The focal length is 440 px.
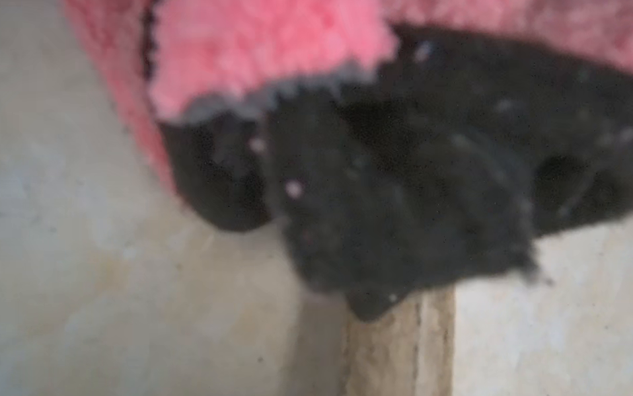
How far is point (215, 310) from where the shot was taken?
85 mm

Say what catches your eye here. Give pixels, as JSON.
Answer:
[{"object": "sickle handle", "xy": [396, 377]}]

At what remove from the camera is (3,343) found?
0.08 meters

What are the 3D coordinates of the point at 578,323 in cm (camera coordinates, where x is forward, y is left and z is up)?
(11.1, -7.1, -3.2)

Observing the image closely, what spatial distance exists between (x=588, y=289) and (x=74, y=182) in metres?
0.12

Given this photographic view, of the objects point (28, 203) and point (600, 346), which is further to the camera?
point (600, 346)

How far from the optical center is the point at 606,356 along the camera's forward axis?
0.11m

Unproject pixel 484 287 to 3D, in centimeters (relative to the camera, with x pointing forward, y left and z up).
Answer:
(10.1, -4.1, -2.0)

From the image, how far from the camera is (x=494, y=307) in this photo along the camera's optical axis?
10.2cm

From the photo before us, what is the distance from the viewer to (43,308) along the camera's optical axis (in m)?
0.08

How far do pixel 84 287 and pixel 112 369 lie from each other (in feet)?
0.05

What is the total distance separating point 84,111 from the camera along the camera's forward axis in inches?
3.06

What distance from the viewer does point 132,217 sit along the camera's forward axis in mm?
80

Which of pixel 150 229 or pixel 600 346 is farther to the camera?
pixel 600 346

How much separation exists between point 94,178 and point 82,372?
0.03m

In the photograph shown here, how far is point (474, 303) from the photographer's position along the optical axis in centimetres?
10.0

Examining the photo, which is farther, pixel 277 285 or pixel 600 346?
pixel 600 346
